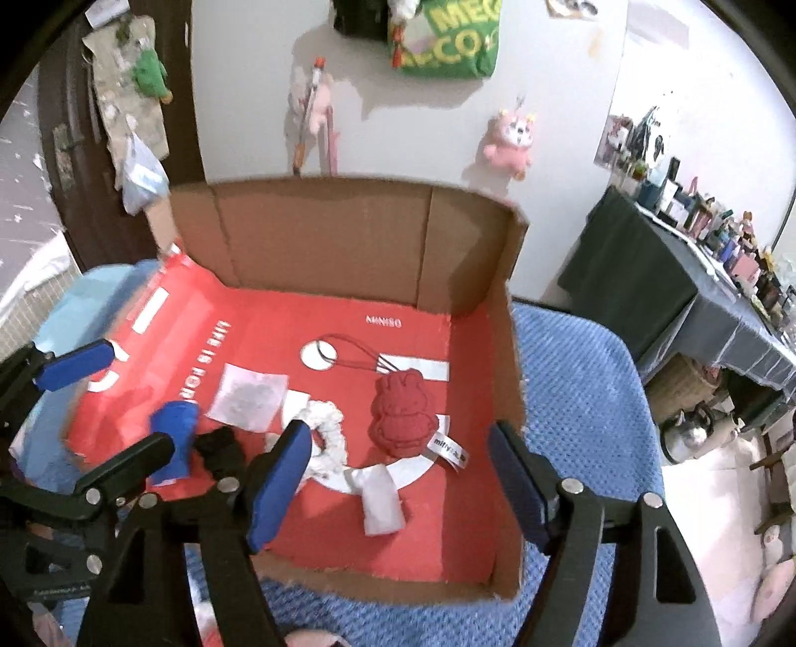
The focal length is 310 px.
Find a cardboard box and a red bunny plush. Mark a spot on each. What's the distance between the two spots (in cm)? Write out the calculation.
Cardboard box: pixel (429, 248), depth ≈ 26.1 cm
Red bunny plush: pixel (404, 425), depth ≈ 21.1 cm
Offset across the image ≈ 14.5 cm
Depth offset = 26.1 − 21.1 = 5.0 cm
Total distance = √(offset across the image² + depth offset²) = √(14.5² + 5.0²) = 15.3 cm
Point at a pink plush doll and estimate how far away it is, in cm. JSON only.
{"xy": [512, 138], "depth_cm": 78.1}
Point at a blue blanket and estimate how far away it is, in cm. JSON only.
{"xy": [590, 421], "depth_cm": 25.0}
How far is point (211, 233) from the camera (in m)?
0.268
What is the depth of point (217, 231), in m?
0.265
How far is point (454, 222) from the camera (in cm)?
23.8
